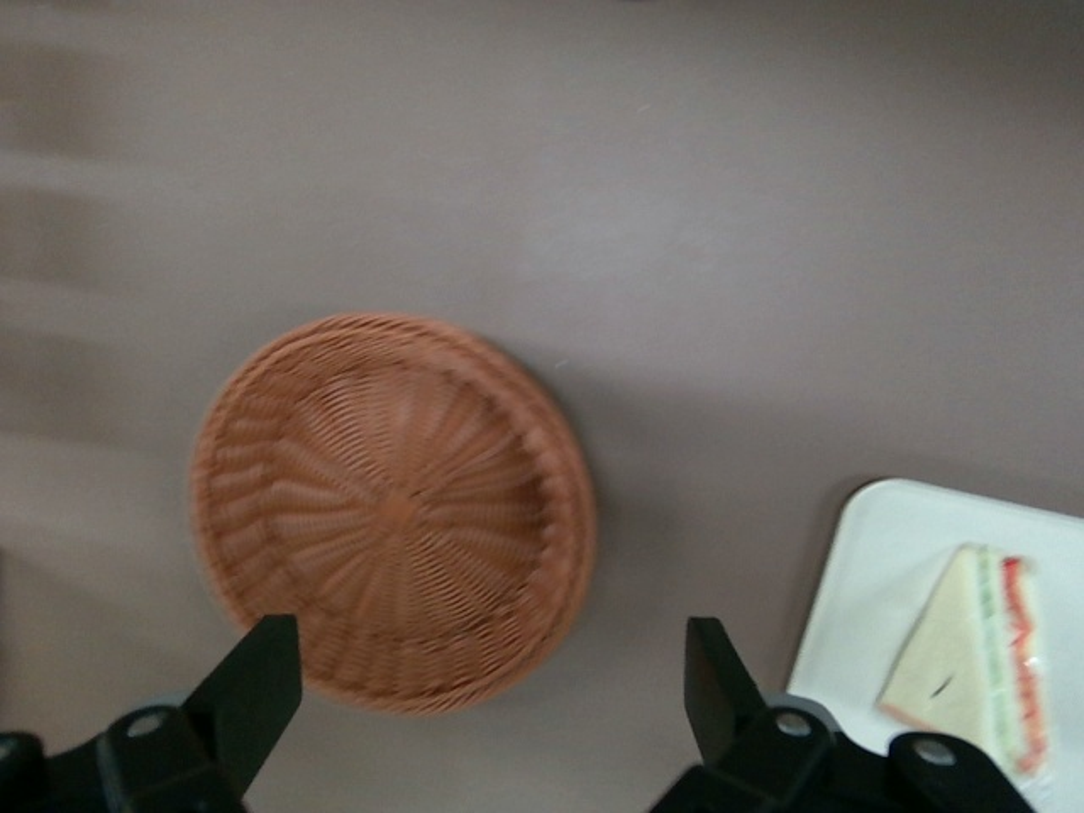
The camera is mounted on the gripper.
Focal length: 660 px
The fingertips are 32.9 cm off the table.
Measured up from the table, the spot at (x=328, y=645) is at 3.1 cm.
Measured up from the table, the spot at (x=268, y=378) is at 4.7 cm.
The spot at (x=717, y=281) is 0.0 cm above the table.
